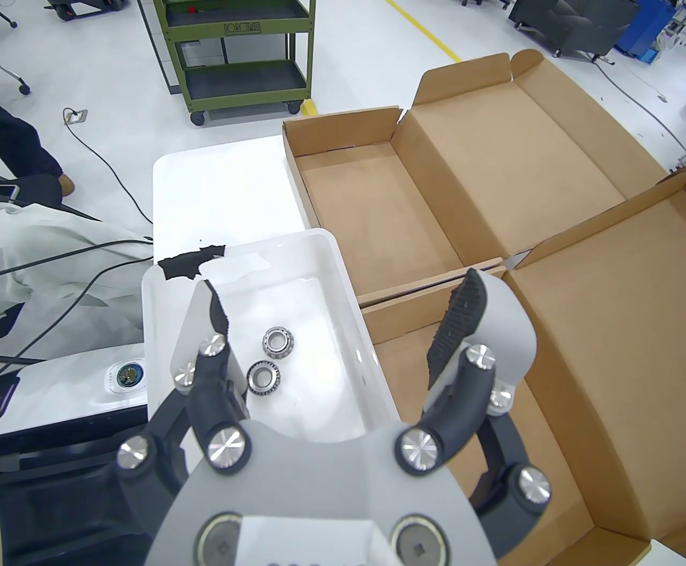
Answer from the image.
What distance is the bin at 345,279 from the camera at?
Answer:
Maybe 257 mm.
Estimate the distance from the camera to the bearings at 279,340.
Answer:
It's roughly 311 mm from the lens.
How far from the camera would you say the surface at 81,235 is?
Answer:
That's 443 mm.
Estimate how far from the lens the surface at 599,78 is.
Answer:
It's about 1959 mm away.
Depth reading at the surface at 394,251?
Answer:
Around 379 mm.
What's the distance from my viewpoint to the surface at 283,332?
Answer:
About 309 mm.
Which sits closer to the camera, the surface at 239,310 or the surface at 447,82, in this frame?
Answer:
The surface at 239,310, by the look of it.
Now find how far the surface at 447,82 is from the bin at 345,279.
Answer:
Straight line: 399 mm.
